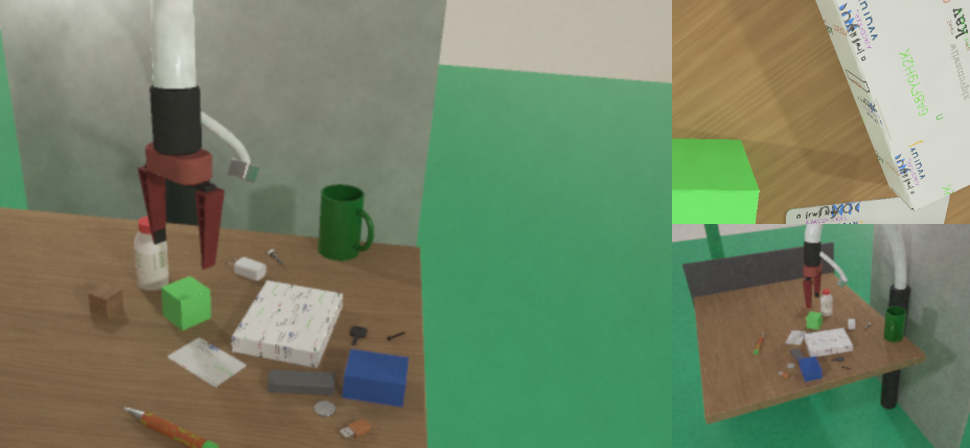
Next: the surface at x=957, y=212 or the block at x=692, y=214, which is closer to the camera? Pretty sure it's the block at x=692, y=214.
How far does the camera sit from the surface at x=705, y=65? In centimeters, please. No need to be exact. Close to 17 cm.
In the actual world, the block at x=692, y=214 is how far from the surface at x=957, y=212? In centimeters, please. No need to be exact. Roughly 15 cm in a straight line.
Between the surface at x=705, y=185 and the surface at x=819, y=147, which is nearer the lens? The surface at x=705, y=185 sits closer.
Hey, which is nearer the camera, the surface at x=777, y=137 or the surface at x=901, y=26? The surface at x=901, y=26.
Please report the distance between the lens and the surface at x=775, y=83. In centimeters, please. No need to be exact. I'd estimate 18 cm.
